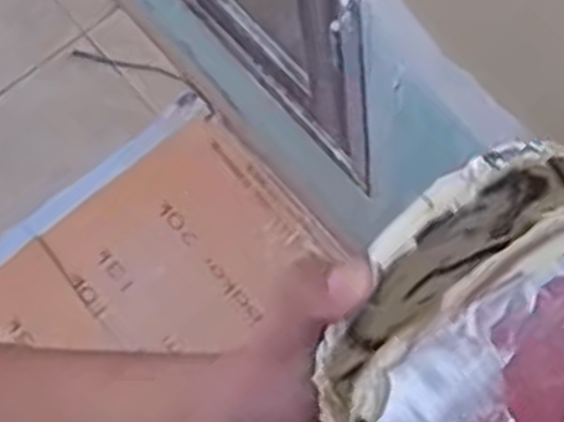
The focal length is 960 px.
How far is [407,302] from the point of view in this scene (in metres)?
0.383

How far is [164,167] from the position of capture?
1.573 metres

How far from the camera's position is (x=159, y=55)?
1606 mm

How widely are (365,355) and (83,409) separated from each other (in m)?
0.118

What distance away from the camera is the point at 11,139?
5.396 feet

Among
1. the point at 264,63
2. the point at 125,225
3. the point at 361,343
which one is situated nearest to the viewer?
the point at 361,343

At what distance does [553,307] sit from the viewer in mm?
387

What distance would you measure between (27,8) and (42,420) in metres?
1.365

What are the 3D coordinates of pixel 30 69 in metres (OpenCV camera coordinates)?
(-0.426, -0.241, 1.662)

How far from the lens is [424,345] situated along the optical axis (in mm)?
389

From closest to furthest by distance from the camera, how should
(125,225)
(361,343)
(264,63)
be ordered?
(361,343)
(264,63)
(125,225)

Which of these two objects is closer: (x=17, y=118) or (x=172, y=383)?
(x=172, y=383)

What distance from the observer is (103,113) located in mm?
1632

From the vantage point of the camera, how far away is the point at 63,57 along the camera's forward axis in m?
1.653

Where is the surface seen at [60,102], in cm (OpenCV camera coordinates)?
(-37.3, -18.5, 165.2)

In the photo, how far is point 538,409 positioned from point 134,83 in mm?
1333

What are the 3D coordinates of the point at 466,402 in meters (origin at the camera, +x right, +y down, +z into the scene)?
(0.074, 0.077, 0.381)

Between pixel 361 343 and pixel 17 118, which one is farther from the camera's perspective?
pixel 17 118

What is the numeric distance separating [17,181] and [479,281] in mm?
1325

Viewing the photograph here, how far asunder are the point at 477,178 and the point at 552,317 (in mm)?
80

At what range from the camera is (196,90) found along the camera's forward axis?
1.607m

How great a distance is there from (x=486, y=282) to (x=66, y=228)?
124.7cm

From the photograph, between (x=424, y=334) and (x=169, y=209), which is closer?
(x=424, y=334)
